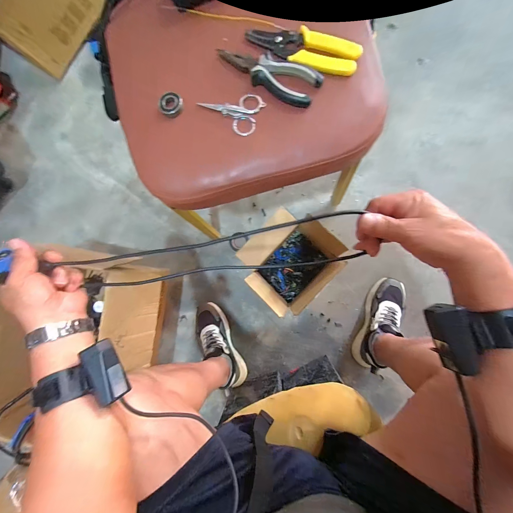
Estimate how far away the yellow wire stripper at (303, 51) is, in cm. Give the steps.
Opposite edges: (245, 32), (357, 68)
Physical span ≈ 16.1 cm
Span in pixels = √((357 − 245)² + (68 − 32)²) = 118 px
Focal length ≈ 240 px
Distance = focal length × physical span / span in pixels = 240 × 16.1 / 118 = 32.7 cm
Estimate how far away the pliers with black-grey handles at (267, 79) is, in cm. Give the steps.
Opposite edges: (216, 51), (319, 87)
Physical span ≈ 15.0 cm
Span in pixels = √((319 − 216)² + (87 − 51)²) = 109 px
Distance = focal length × physical span / span in pixels = 240 × 15.0 / 109 = 33.0 cm
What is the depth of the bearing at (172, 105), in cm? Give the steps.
Opposite edges: (170, 91), (170, 118)
Physical span ≈ 3.8 cm
Span in pixels = 118 − 91 = 27 px
Distance = focal length × physical span / span in pixels = 240 × 3.8 / 27 = 33.8 cm
